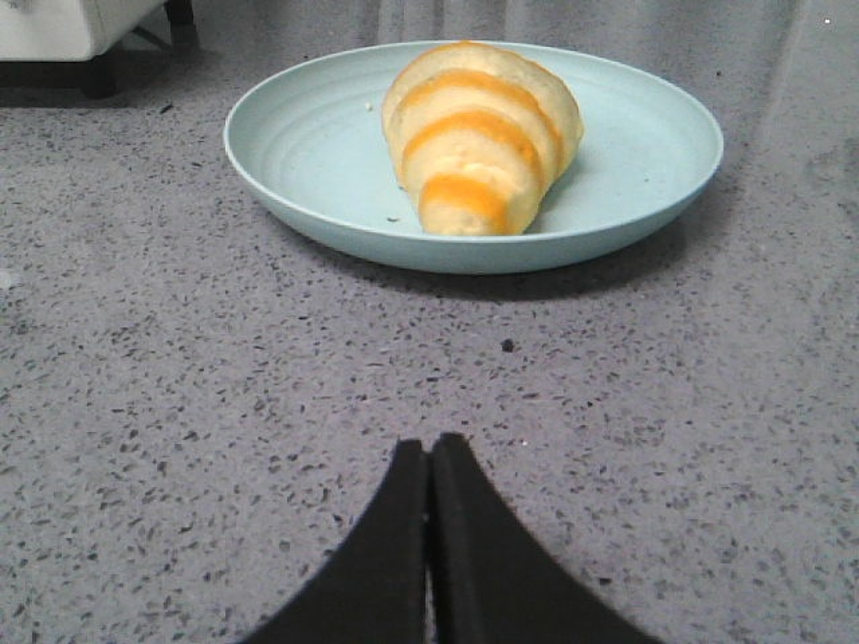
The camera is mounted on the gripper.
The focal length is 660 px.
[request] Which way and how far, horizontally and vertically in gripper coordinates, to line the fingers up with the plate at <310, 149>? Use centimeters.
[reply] left: 5.4 / up: 3.3
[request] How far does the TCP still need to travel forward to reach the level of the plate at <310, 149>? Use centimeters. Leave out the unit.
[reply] 21.0
